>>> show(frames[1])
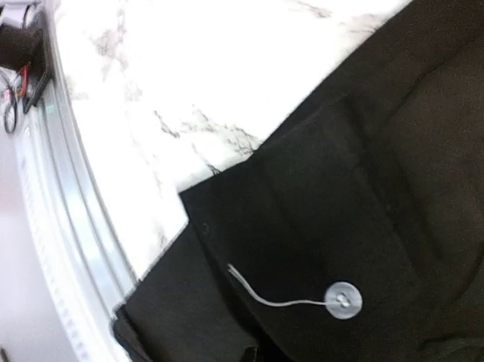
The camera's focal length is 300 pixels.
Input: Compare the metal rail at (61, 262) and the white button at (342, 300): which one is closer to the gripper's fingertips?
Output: The white button
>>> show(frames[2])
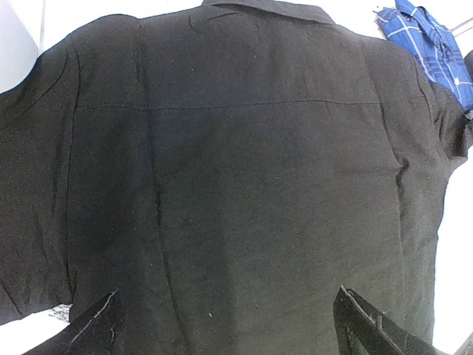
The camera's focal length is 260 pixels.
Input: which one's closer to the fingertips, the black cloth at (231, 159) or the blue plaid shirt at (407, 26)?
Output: The black cloth
